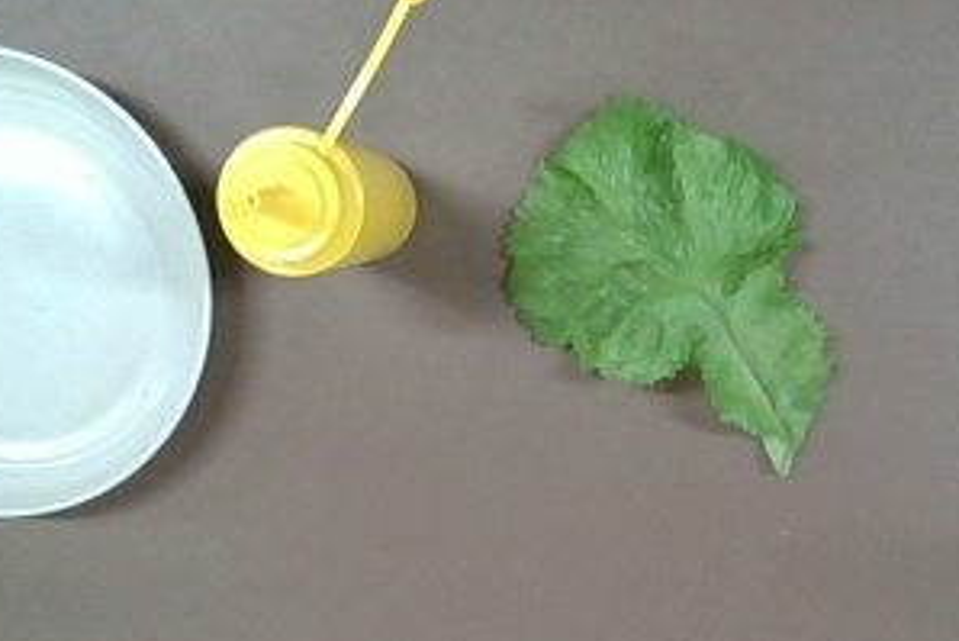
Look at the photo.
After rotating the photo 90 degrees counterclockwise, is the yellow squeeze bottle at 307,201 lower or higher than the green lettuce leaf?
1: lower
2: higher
1: lower
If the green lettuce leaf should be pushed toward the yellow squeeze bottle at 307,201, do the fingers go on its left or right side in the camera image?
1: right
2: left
1: right
